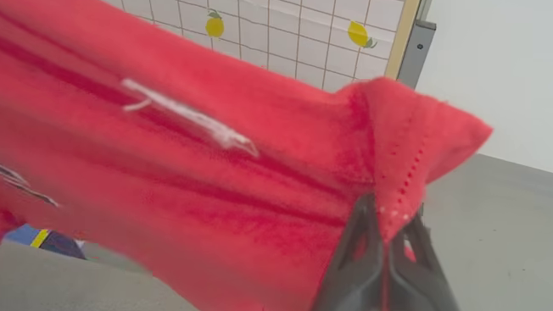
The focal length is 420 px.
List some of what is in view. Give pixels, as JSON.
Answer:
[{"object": "red T-shirt", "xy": [81, 144]}]

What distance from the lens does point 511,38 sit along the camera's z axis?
74.7 cm

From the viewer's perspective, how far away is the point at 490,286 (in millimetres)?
833

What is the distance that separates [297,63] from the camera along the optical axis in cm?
73.1

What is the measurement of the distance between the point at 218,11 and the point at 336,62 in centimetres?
20.2

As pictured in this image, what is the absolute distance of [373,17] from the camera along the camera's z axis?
0.63 meters

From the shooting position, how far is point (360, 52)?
0.68 m

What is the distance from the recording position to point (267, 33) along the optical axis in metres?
0.71

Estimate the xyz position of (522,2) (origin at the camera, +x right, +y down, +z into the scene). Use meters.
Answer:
(0.447, -0.283, 0.695)

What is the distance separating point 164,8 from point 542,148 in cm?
86.6

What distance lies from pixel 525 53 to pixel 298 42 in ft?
1.51

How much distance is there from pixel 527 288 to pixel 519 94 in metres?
0.43

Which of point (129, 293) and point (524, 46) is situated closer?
point (129, 293)

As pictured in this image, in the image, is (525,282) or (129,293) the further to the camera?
(525,282)

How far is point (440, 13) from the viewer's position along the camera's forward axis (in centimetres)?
75.0

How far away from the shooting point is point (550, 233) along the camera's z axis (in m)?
0.91

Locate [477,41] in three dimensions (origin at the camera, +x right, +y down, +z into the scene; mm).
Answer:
(396, -230, 772)
